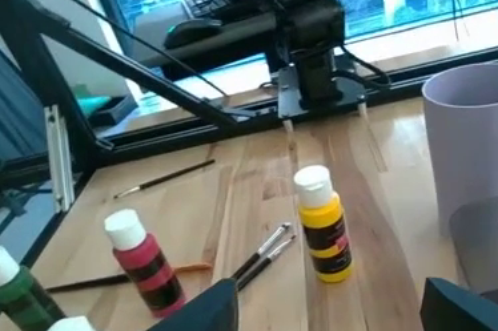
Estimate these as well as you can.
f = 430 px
For the yellow-labelled bottle near x=321, y=212, is its width over 2 cm?
Yep.
How far away from the viewer does the pale purple cup near x=478, y=125 sit? Reply in plain English.
28.3 cm from the camera.
At what distance from the camera does the green bottle near x=16, y=293 appear? Reply in plain English.
Close to 33.6 cm.
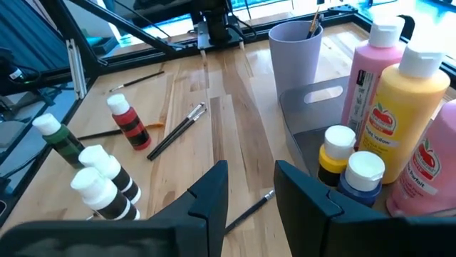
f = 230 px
How far away from the viewer does the small red paint bottle near x=125, y=117 sit? Reply in plain English.
34.7 cm from the camera.
At what distance from the camera does the white cap near x=365, y=170 appear? Reply in plain English.
Close to 18.0 cm.
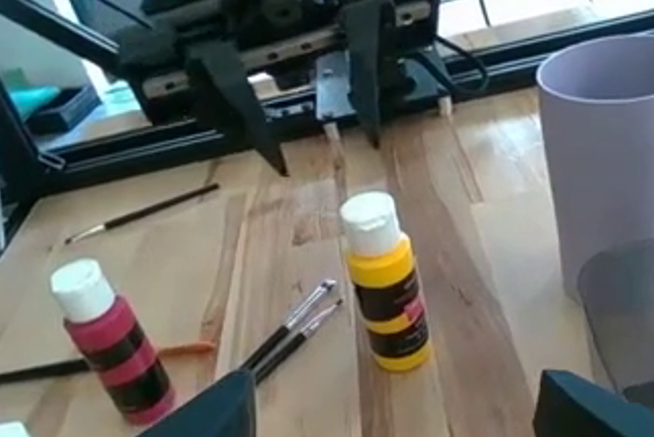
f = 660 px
How far away from the viewer does the red bottle near x=102, y=328 sit? Reply in plain English.
33.3 cm from the camera.
At what distance from the camera does the yellow-labelled bottle near x=382, y=263 appear? Reply in plain English.
Close to 31.7 cm.
